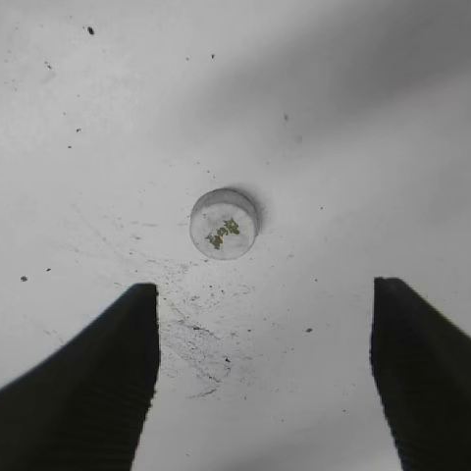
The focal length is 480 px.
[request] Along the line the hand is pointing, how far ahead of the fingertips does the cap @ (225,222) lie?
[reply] About 83 millimeters.
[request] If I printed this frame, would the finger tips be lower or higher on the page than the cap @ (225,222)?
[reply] Lower.
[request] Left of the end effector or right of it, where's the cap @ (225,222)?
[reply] Left.
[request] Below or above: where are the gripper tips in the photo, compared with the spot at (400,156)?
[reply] Below.
